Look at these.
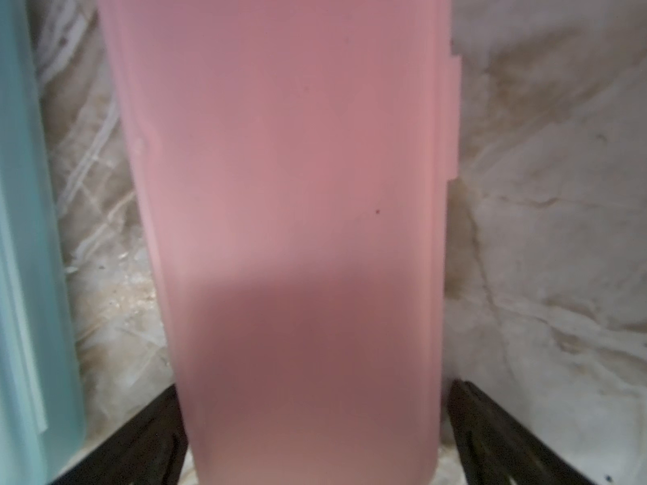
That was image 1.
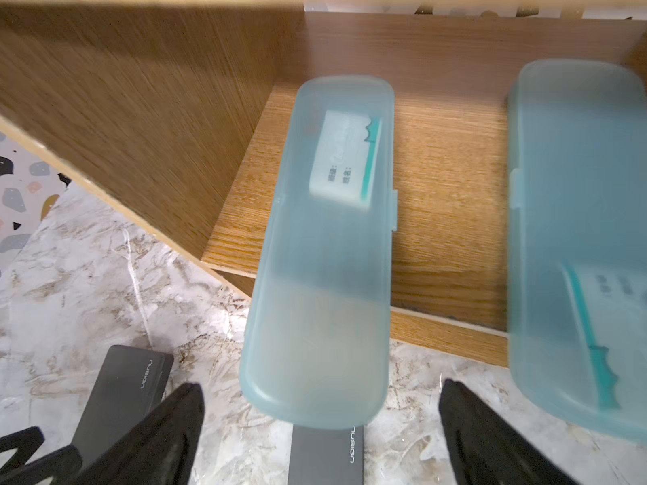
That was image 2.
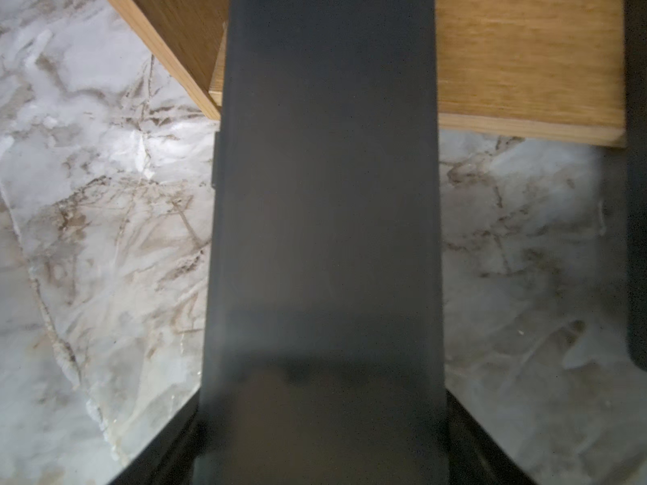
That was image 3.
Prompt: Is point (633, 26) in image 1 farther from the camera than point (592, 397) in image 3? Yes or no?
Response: no

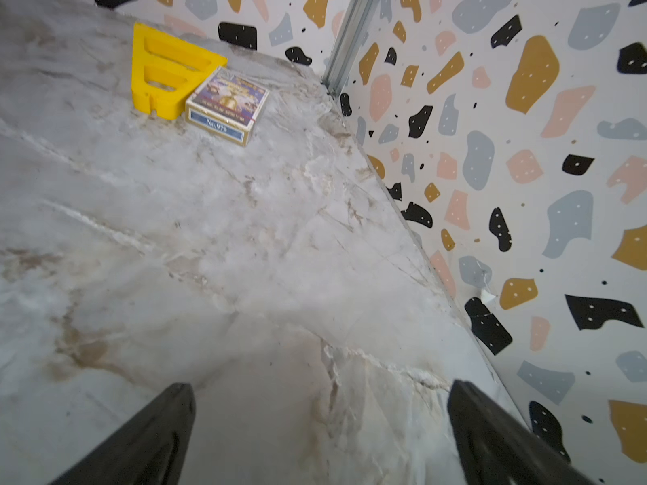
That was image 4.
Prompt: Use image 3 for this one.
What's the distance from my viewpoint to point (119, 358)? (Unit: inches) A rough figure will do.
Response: 6 inches

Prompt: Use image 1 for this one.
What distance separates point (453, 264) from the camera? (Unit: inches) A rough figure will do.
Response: 3 inches

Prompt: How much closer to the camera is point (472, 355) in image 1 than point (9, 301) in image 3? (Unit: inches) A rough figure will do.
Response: 3 inches

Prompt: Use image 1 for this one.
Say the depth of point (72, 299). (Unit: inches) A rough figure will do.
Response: 3 inches

